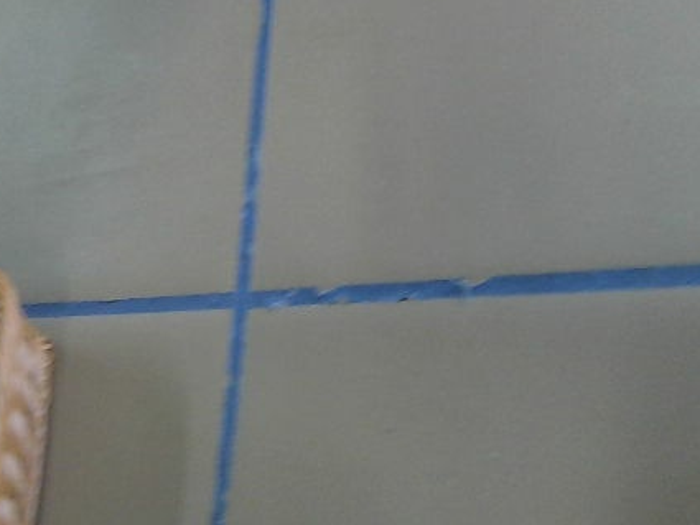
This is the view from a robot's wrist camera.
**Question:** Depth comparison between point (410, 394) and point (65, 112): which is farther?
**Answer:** Point (65, 112)

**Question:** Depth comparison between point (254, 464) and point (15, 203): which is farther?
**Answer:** Point (15, 203)

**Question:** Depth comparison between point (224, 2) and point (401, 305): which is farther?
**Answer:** Point (224, 2)

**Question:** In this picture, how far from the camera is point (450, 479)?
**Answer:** 14.0 inches

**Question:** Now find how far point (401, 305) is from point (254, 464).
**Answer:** 4.4 inches

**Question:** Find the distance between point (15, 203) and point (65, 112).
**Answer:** 2.9 inches

